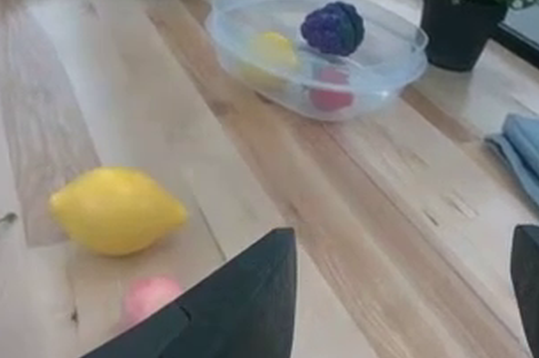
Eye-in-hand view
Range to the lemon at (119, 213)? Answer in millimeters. Roughly 267 mm.
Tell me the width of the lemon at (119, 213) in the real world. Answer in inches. I'd estimate 1.8 in.
